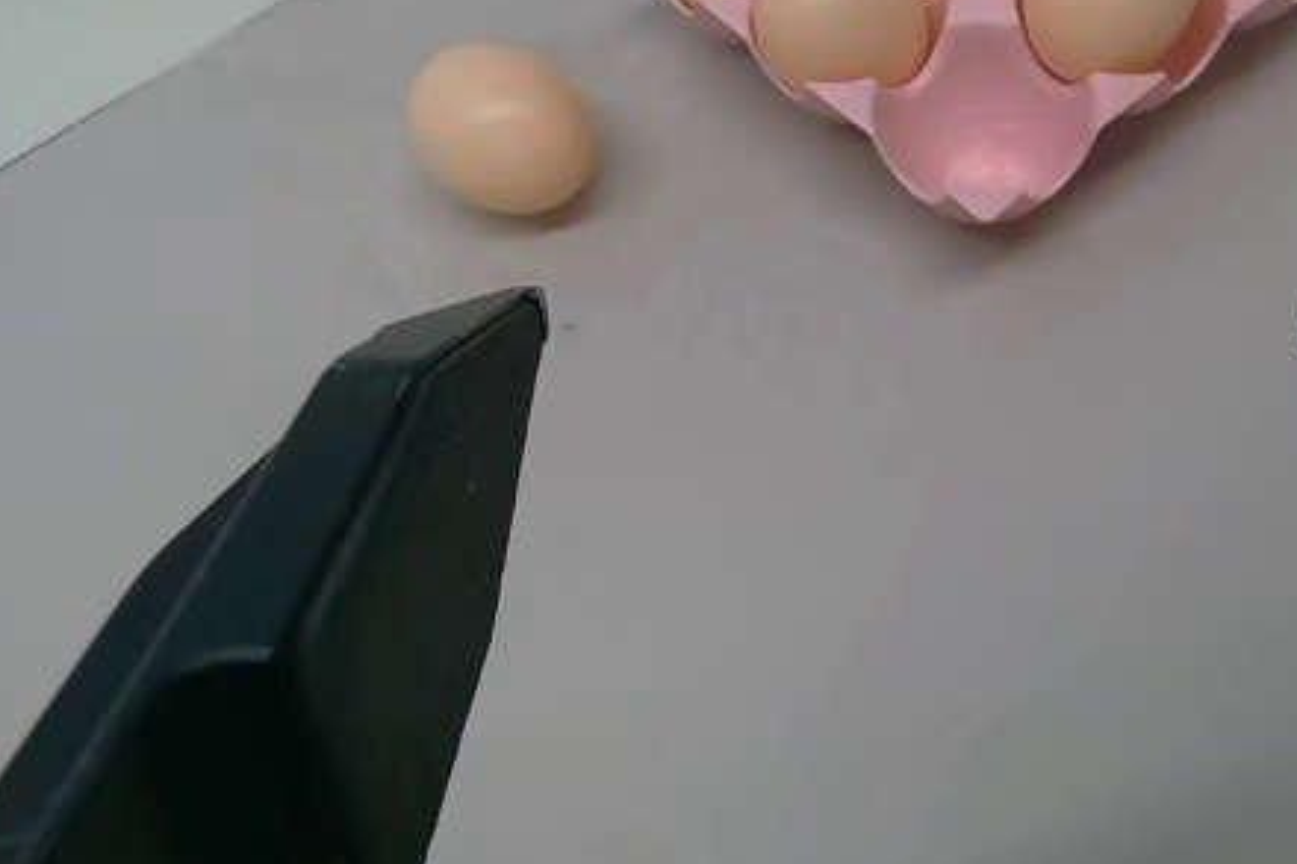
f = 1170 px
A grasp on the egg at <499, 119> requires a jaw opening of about 44 millimeters.
